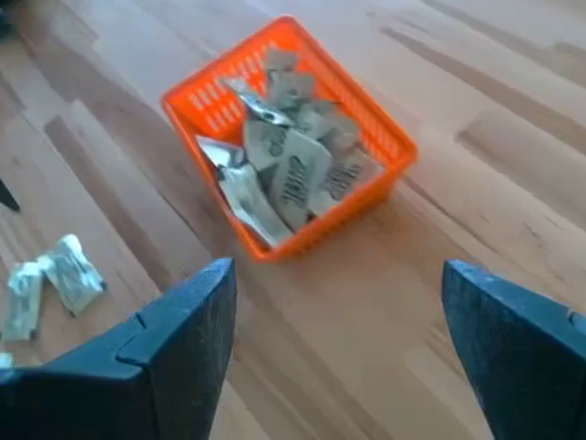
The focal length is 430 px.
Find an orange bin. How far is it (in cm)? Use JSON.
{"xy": [204, 107], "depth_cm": 32.6}
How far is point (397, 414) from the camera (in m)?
0.246
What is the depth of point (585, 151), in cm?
28.0
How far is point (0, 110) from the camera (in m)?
0.429
